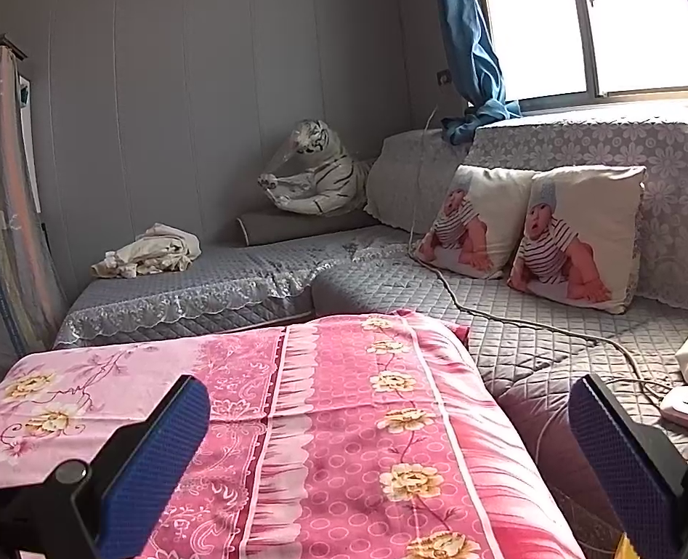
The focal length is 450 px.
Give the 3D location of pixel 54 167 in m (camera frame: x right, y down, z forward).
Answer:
(-1.597, -0.570, 2.012)

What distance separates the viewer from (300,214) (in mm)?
2289

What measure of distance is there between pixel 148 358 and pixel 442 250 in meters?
1.03

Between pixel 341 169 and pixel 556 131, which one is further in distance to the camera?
pixel 341 169

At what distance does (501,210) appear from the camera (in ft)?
4.29

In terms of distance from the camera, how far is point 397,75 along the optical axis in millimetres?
2610

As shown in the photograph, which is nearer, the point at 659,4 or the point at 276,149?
the point at 659,4

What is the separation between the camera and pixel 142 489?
80 millimetres

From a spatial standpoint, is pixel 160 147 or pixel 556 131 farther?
pixel 160 147

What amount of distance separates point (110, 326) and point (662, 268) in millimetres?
1687

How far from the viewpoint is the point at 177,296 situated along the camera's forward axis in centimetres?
149.2

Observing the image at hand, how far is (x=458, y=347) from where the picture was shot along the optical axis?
25.99 inches

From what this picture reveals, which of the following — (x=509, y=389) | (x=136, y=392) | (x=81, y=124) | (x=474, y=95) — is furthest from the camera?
(x=81, y=124)

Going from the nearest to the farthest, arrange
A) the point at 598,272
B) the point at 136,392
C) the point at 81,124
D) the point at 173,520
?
the point at 173,520 < the point at 136,392 < the point at 598,272 < the point at 81,124

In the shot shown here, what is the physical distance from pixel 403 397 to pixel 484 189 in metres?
1.08

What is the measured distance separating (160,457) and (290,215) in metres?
2.24

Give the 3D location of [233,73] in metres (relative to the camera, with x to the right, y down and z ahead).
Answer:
(-0.644, -1.135, 2.269)

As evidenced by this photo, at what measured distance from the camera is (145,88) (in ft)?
6.93

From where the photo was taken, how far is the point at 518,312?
99.7 centimetres

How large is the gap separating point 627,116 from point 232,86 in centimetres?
199.9

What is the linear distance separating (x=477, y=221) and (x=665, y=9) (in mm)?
1143

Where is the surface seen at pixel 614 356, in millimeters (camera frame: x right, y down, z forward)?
(489, 149, 701)

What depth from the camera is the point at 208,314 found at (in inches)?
59.11
